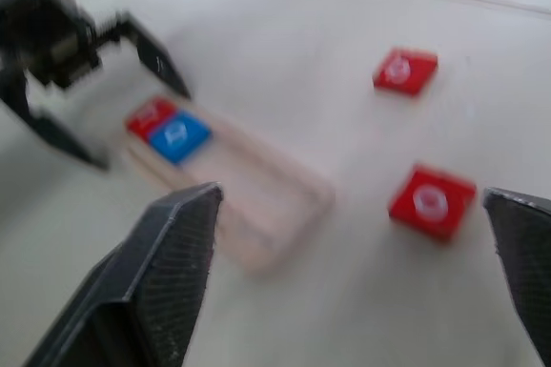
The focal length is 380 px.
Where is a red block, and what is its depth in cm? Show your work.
Pixel: (435, 197)
Endpoints: (402, 188), (463, 214)
Size in the image = √((463 - 402)² + (214 - 188)²) = 66 px
Actual size ≈ 2.8 cm
Depth = focal length × actual size / size in the image = 380 × 2.8 / 66 = 16.1 cm
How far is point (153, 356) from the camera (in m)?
0.06
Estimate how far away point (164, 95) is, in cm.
26.7
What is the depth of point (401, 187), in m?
0.18
